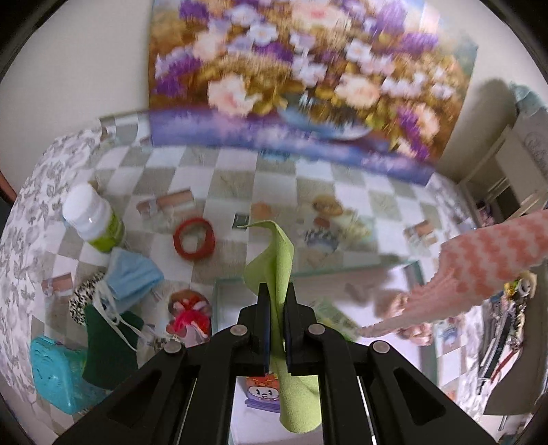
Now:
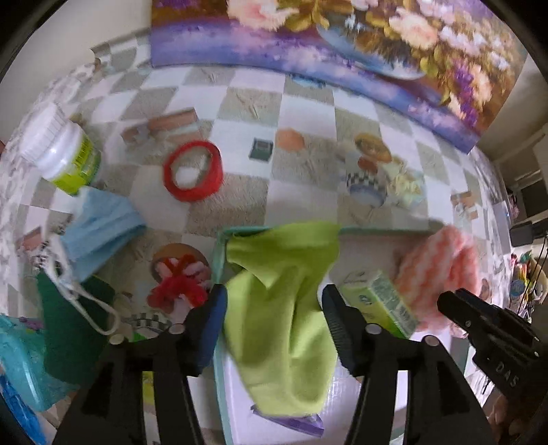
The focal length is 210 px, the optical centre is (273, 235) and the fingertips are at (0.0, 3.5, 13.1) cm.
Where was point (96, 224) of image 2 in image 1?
[130, 275]
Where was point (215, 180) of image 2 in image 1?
[210, 245]
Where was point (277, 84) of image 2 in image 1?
[251, 163]
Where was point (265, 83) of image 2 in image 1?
[242, 163]
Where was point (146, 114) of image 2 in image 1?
[154, 191]
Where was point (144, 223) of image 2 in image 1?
[163, 275]
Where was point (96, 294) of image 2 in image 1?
[131, 323]
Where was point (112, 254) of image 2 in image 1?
[141, 296]
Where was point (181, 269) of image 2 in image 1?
[190, 306]
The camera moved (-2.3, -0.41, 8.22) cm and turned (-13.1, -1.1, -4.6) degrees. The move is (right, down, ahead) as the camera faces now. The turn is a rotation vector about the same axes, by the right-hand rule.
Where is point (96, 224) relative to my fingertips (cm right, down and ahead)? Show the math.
Match in image 1: (130, 275)
Lens distortion: too large to triangulate
Estimated depth ≈ 12.3 cm
Right of the camera ≈ -14.1 cm
Down from the camera ≈ -0.9 cm
Offset = (right, down, depth) - fingertips = (-14.1, -0.9, 12.3) - (0.0, 3.5, 13.1) = (-14.1, -4.4, -0.8) cm
Between the fingers? no
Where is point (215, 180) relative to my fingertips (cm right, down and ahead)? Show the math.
Match in image 1: (210, 245)
Lens distortion: too large to triangulate
Estimated depth ≈ 16.3 cm
Right of the camera ≈ -4.7 cm
Down from the camera ≈ -4.5 cm
Offset = (right, down, depth) - fingertips = (-4.7, -4.5, 16.3) - (0.0, 3.5, 13.1) = (-4.7, -8.0, 3.2) cm
Between the fingers? no
